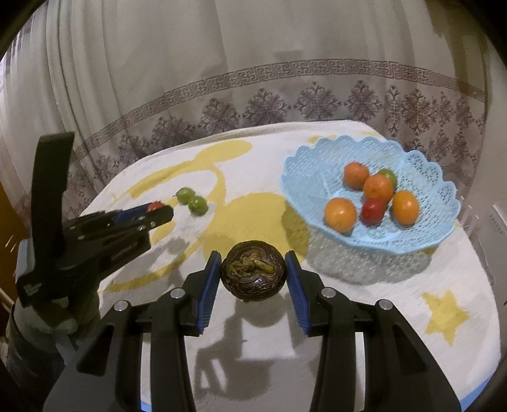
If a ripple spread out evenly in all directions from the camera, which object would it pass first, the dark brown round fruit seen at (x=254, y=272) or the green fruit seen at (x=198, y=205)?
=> The dark brown round fruit
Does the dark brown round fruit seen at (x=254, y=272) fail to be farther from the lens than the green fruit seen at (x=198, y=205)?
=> Yes
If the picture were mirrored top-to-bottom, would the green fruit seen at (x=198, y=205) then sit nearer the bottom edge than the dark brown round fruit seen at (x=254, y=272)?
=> Yes
